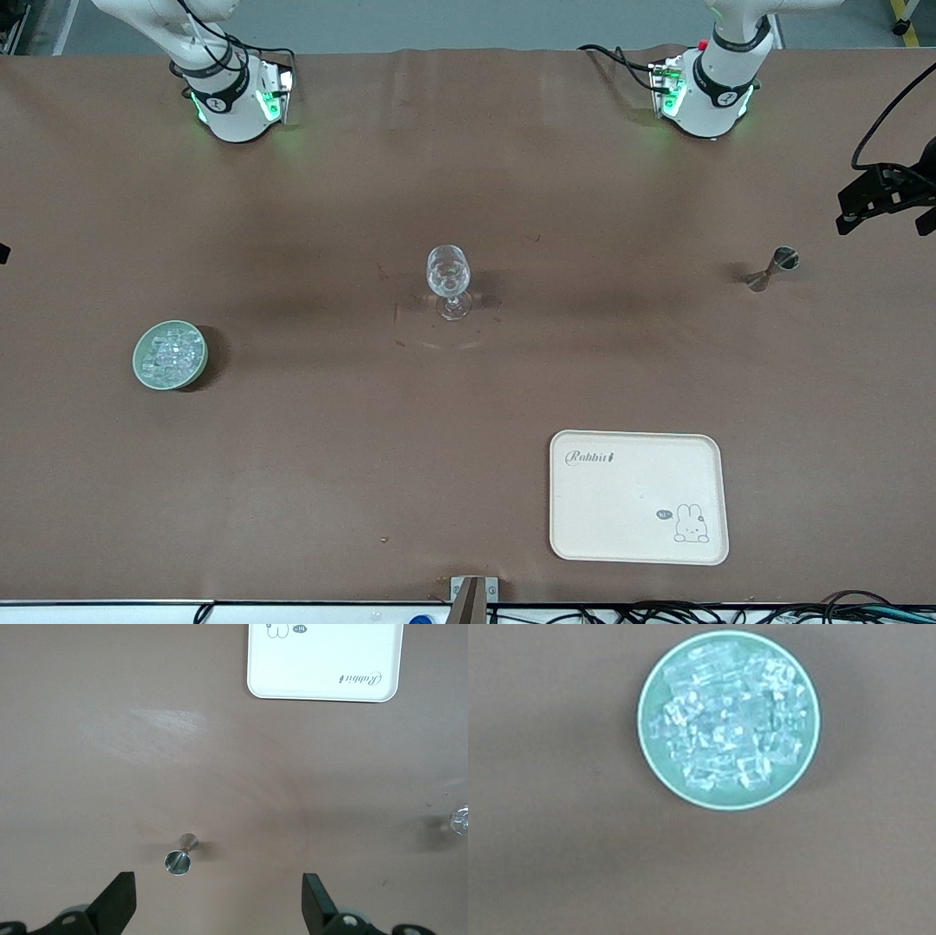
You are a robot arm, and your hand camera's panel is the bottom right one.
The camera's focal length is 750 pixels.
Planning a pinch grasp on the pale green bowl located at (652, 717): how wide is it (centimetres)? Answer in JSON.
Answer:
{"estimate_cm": 13.7}
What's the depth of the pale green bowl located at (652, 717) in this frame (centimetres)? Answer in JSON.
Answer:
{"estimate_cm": 56.2}
